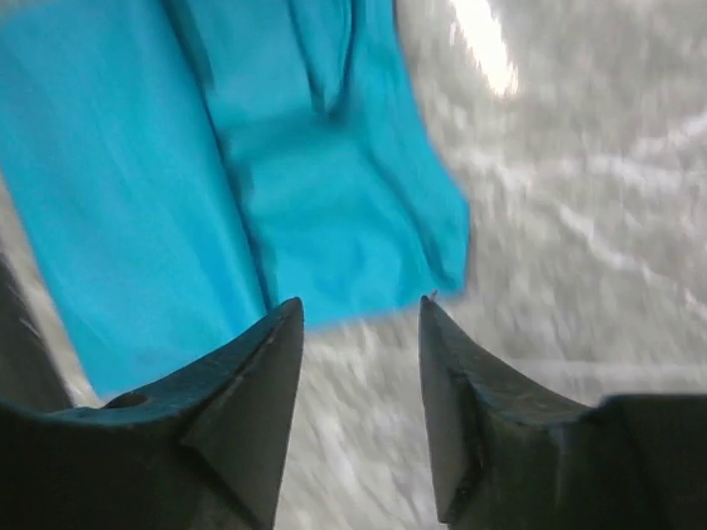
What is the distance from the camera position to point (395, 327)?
11.00 inches

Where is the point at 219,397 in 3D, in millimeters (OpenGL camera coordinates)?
(-21, -21, -81)

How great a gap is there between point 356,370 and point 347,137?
0.132 m

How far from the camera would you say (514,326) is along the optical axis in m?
0.262

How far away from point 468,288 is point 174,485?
221 millimetres

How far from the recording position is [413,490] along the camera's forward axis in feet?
0.968

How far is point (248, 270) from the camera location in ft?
0.897

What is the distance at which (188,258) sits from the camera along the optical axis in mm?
276

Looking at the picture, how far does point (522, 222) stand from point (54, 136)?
26.1cm

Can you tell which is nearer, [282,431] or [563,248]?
[282,431]

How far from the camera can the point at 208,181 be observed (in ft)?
0.867

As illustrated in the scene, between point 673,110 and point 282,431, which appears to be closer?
point 282,431

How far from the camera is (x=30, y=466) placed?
41mm

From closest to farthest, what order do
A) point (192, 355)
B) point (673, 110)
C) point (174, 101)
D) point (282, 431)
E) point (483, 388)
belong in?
point (483, 388) < point (282, 431) < point (673, 110) < point (174, 101) < point (192, 355)

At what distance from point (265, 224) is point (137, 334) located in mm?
100

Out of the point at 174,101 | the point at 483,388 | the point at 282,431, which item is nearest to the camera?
the point at 483,388

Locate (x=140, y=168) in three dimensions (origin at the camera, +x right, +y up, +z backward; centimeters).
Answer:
(-11.4, 5.2, -26.9)

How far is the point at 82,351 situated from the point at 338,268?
0.169m

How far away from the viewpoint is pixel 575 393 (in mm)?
260

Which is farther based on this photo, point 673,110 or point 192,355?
point 192,355

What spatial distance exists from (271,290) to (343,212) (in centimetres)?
6.1

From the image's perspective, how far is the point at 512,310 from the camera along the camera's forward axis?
260 mm

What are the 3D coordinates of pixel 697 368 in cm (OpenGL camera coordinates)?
(17.4, -5.2, -24.1)
